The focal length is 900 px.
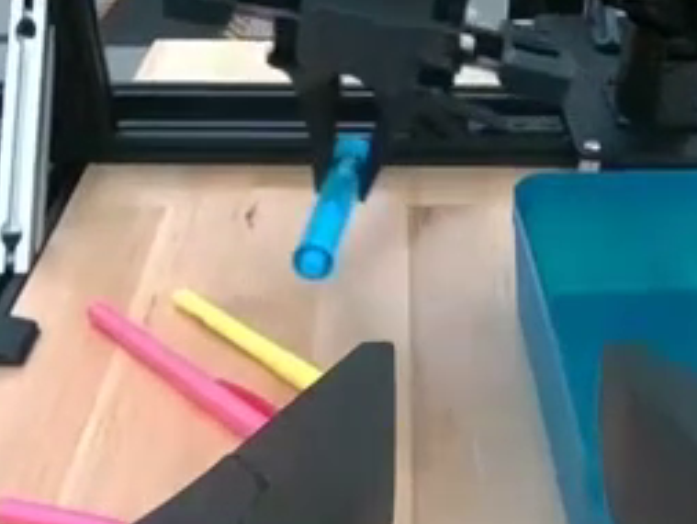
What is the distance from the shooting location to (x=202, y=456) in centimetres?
37.9

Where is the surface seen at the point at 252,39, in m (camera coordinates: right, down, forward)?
(-0.075, -0.175, 0.707)

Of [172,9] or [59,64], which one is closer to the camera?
[172,9]

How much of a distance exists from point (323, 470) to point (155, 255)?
0.430m

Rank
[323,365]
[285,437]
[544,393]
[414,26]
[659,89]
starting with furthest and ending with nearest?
[659,89] → [323,365] → [544,393] → [414,26] → [285,437]

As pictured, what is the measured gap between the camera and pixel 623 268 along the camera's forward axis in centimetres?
44.3

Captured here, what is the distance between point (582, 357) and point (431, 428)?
8.5 centimetres

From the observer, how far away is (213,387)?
0.398m

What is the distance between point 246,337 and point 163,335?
43mm

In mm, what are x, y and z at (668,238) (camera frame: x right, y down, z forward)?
(160, -12, 435)

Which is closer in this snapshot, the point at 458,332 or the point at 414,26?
the point at 414,26

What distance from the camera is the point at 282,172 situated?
0.553m

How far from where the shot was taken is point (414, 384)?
1.333 feet

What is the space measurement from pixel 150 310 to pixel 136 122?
6.72 inches

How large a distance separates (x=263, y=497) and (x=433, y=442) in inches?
12.60

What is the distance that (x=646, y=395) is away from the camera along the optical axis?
88mm

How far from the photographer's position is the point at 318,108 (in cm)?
41.1

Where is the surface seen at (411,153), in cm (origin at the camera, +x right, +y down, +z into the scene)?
(4.0, -6.7, 55.0)

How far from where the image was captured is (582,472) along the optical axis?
312 millimetres

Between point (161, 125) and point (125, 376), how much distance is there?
8.28 inches

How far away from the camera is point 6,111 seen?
1.610 feet

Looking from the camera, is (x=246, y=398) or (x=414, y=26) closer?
(x=414, y=26)

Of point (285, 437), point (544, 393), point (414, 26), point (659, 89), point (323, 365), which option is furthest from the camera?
point (659, 89)
